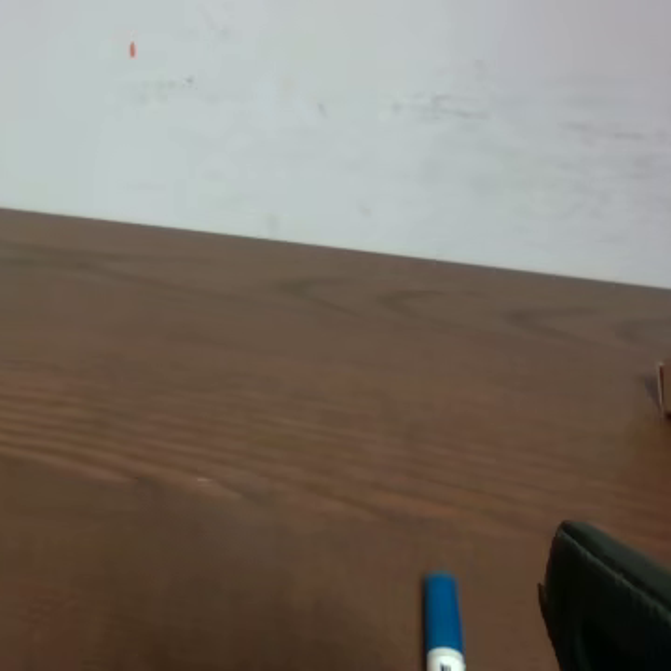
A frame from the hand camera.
How far in the gripper's pointing direction does the blue marker lie beyond the fingertips, in inches? A rough figure will do.

5 inches.

What move in the plane normal to the approach direction makes the tool tip face the blue marker head-on, in inches? A rough figure will do.

3 inches to the right, 6 inches down.

